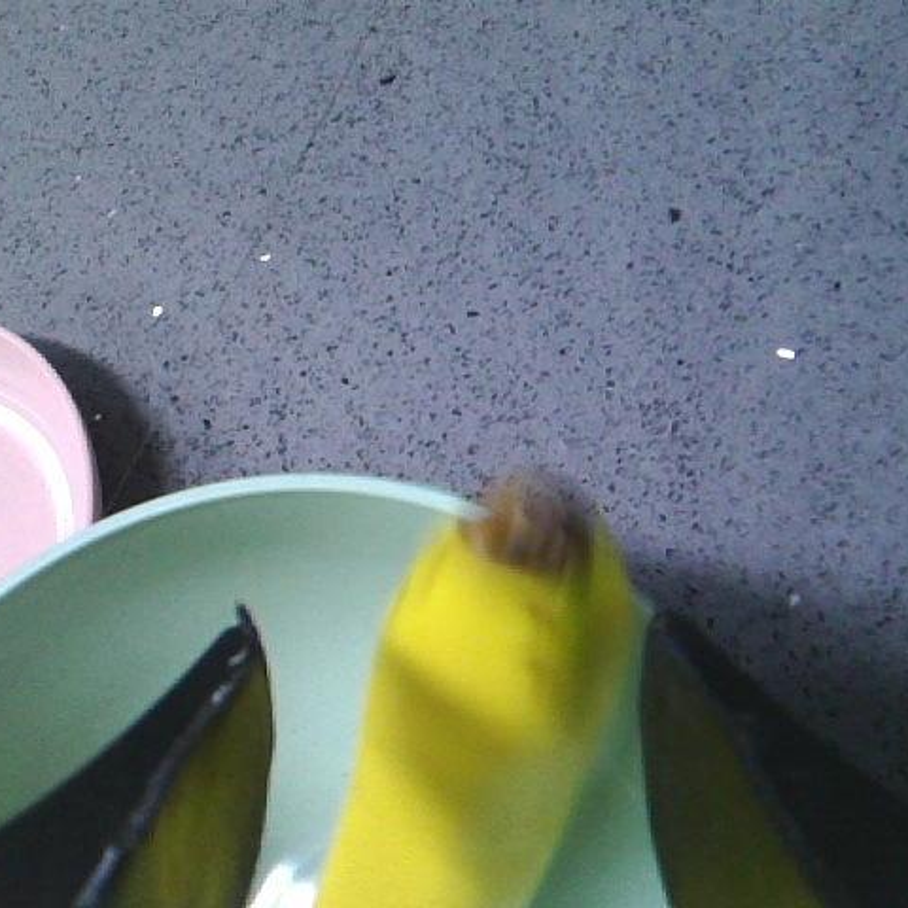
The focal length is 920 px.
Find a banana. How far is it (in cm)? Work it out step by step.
Location: (513, 625)
Opposite edges: (374, 679), (602, 734)
Span in the image = √((602 − 374)² + (734 − 679)²) = 235 px
True span ≈ 3.8 cm
Depth = focal length × true span / span in the image = 920 × 3.8 / 235 = 14.9 cm
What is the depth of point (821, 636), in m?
0.233
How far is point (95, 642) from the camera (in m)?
0.200
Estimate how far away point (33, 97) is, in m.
0.413
